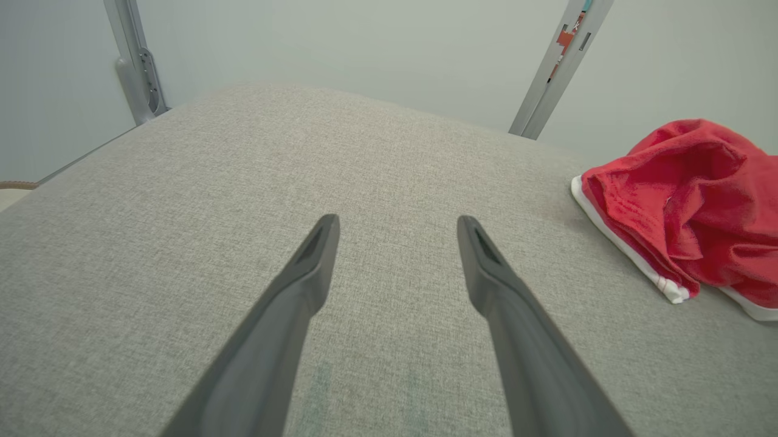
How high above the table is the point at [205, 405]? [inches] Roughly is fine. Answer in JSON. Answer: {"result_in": 4}
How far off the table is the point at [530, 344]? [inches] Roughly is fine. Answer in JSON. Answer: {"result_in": 4}
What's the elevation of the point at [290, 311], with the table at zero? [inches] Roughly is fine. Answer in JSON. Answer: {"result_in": 4}
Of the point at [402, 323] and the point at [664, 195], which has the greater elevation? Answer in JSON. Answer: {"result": "point at [664, 195]"}
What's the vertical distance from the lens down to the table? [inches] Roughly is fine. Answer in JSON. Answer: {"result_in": 7}
